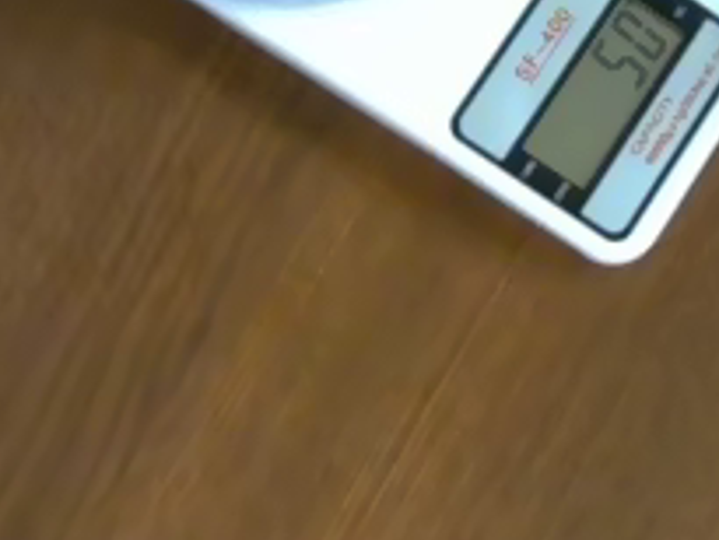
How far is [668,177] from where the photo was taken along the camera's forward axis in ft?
0.98

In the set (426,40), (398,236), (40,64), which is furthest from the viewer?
(40,64)

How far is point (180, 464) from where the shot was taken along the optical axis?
1.086 ft

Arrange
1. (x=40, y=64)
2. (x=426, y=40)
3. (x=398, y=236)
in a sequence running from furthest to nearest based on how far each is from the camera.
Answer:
(x=40, y=64)
(x=398, y=236)
(x=426, y=40)

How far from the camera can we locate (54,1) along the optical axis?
353 mm

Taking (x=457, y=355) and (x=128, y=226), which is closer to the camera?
(x=457, y=355)

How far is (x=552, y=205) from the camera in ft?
0.99

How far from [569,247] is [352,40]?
8.0 centimetres

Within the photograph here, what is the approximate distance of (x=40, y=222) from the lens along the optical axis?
346 millimetres

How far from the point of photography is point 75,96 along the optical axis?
0.35 metres

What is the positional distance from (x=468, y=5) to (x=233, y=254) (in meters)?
0.10

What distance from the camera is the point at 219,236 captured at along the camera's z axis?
336 millimetres

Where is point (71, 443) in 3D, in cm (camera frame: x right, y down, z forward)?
(-7.5, 4.7, 33.8)

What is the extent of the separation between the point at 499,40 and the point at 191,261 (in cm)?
10.6

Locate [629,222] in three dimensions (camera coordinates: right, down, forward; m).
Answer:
(0.072, -0.013, 0.299)

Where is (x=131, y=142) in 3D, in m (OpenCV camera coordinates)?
(-0.060, -0.036, 0.344)

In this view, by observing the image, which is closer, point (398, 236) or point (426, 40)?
point (426, 40)

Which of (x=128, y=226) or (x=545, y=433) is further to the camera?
(x=128, y=226)

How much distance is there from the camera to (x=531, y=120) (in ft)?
0.99

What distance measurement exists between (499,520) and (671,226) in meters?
0.10

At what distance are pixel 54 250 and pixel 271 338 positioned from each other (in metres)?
0.07

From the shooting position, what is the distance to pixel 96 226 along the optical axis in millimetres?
343
